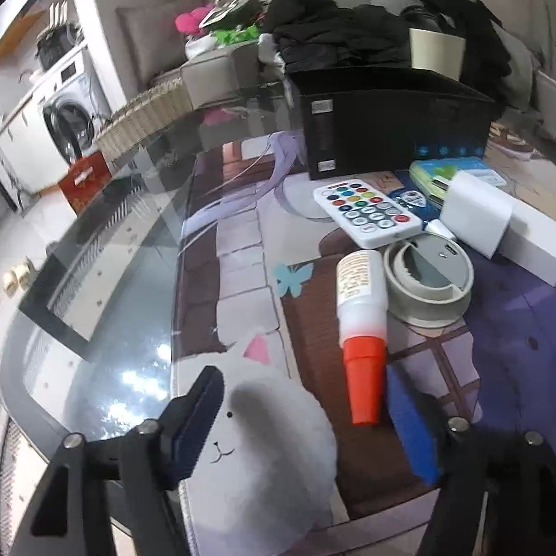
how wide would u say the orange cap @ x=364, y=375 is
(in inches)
0.6 in
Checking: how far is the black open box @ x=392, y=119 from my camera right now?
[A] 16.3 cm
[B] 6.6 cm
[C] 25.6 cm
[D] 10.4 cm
A
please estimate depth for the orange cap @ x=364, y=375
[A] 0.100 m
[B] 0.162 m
A
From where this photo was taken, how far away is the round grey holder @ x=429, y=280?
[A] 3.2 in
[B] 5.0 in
B
